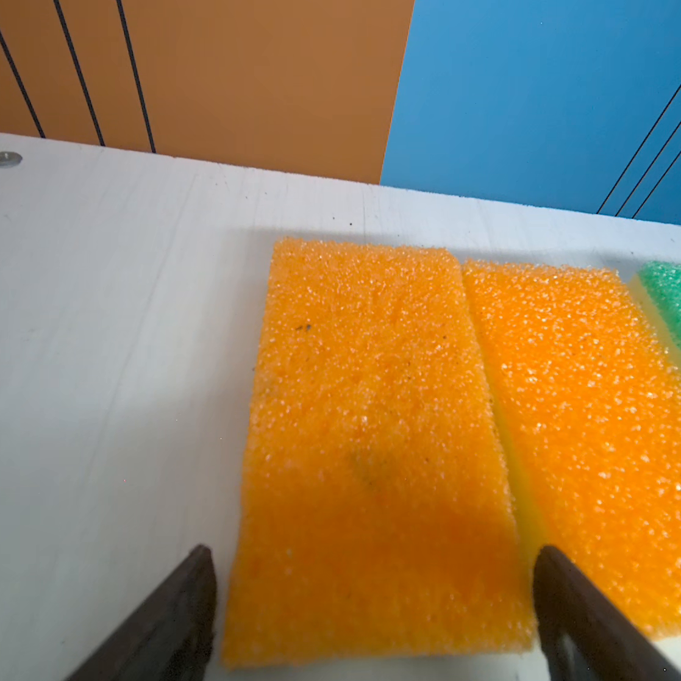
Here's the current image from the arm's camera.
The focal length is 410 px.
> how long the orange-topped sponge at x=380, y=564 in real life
Around 11.2 cm
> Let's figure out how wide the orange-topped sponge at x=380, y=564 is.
Around 6.4 cm
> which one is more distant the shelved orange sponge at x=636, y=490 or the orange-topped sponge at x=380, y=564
The shelved orange sponge
